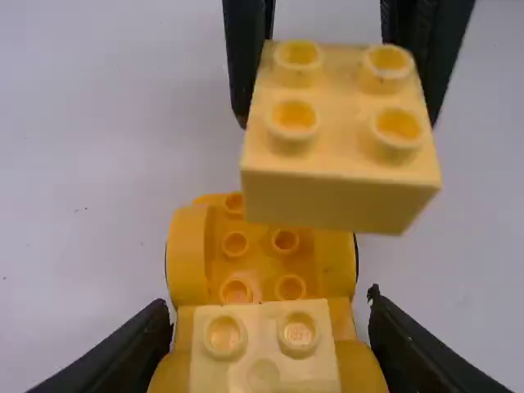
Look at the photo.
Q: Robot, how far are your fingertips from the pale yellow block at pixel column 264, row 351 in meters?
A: ~0.024m.
